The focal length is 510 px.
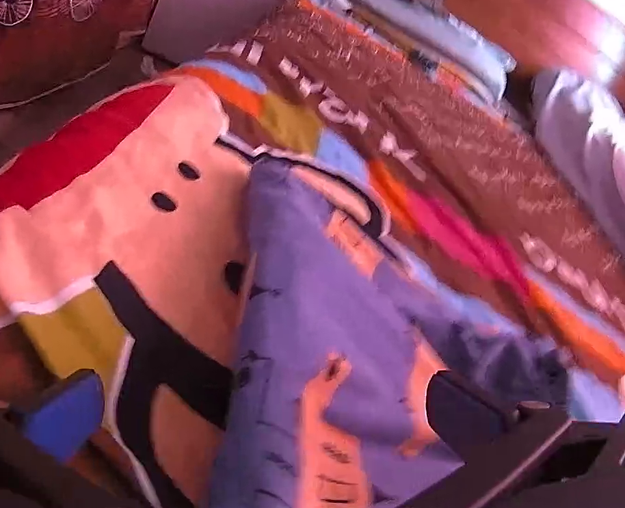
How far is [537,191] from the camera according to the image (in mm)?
908

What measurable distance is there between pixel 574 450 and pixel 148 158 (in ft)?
0.835

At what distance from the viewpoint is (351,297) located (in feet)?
0.754

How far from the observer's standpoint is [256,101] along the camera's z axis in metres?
0.459

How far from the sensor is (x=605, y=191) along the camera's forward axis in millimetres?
1013

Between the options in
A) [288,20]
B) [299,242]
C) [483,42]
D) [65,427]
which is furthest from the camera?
[483,42]

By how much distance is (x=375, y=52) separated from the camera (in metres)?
1.084

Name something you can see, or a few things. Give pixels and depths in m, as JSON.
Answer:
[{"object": "pants", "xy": [315, 324], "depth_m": 0.200}, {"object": "colourful bedspread", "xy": [96, 222], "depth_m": 0.217}]

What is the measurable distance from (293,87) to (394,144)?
0.161m

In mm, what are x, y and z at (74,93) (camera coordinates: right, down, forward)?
(-565, -390, 1084)

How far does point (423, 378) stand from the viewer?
240 mm

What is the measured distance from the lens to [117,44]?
108.3cm

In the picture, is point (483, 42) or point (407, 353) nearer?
point (407, 353)

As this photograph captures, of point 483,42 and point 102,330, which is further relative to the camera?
point 483,42

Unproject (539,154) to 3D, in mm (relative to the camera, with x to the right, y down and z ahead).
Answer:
(606, -261, 1238)

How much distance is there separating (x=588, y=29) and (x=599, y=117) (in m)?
0.671

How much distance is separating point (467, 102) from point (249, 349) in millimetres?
1217

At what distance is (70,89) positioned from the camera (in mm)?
1080
